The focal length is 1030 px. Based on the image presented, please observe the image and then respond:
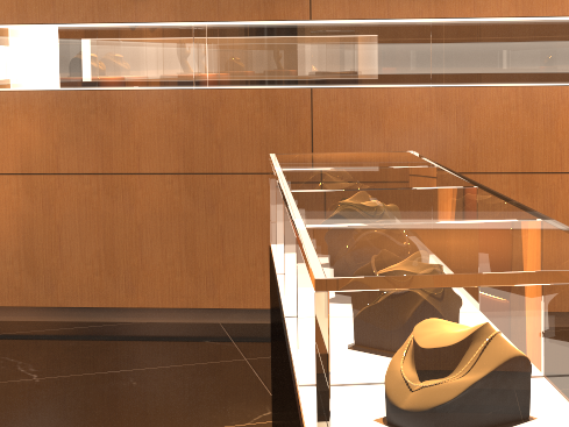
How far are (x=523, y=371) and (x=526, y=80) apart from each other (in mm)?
4395

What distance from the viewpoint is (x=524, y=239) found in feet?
6.94

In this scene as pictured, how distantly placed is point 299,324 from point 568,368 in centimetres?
65

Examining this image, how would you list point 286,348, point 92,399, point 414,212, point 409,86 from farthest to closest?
point 409,86 > point 92,399 > point 286,348 > point 414,212

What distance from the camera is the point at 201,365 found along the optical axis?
5.59m

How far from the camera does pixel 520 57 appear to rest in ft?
19.5

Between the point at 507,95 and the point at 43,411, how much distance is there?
3.09 m

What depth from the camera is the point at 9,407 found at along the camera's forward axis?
16.4 ft

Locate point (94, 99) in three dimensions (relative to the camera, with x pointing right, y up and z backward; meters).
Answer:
(-1.16, 0.70, -6.34)

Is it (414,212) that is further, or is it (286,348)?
(286,348)

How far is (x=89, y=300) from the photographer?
6.52 m

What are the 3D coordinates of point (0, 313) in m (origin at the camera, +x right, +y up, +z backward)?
(-1.78, -0.62, -6.68)

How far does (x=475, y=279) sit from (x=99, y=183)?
4.86 meters

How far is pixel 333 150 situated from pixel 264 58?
69 cm

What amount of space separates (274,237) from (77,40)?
9.68 feet

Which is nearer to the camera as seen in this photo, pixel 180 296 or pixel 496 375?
pixel 496 375

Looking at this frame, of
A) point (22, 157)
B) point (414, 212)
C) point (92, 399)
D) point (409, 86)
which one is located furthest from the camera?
point (22, 157)

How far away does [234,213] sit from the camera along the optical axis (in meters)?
6.32

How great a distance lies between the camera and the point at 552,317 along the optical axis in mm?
1805

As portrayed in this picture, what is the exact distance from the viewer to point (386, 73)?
6070mm

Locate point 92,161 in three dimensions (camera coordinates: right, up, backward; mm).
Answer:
(-1173, 325, -6393)

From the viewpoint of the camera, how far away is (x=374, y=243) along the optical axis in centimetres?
210

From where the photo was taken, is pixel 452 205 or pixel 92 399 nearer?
pixel 452 205
